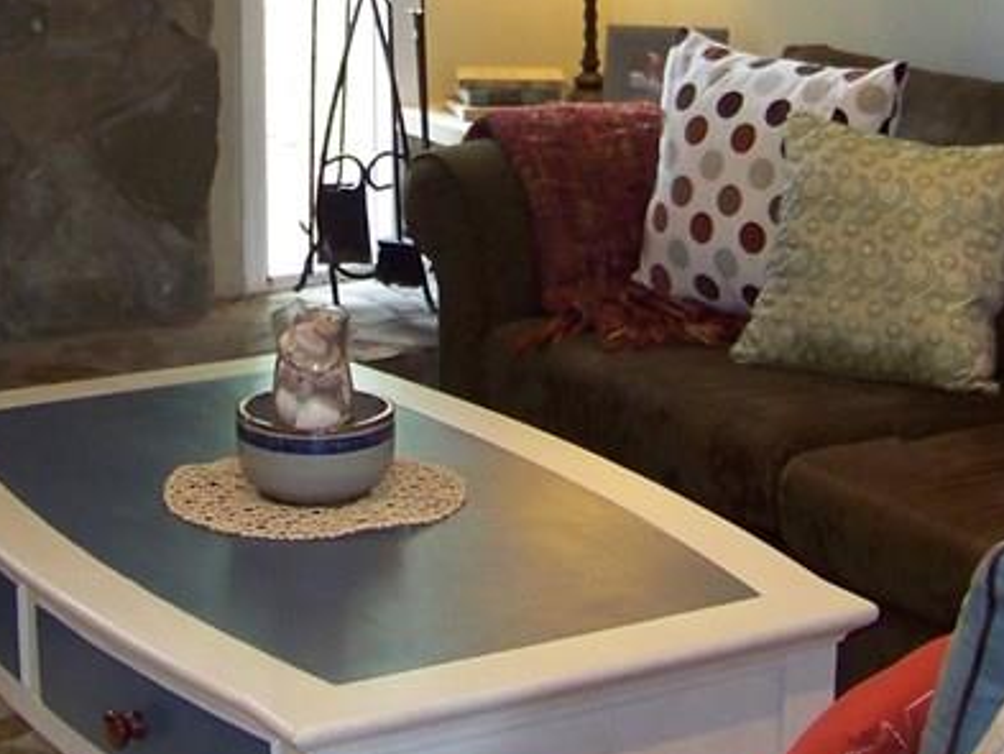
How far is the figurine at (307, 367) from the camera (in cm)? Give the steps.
Opposite edges: (319, 303), (309, 432)
Physical span ≈ 16.8 cm
Apparent span = √((319 − 309)² + (432 − 303)²) = 129 px
Focal length ≈ 2720 px
Depth = focal length × physical span / apparent span = 2720 × 16.8 / 129 = 354.2 cm
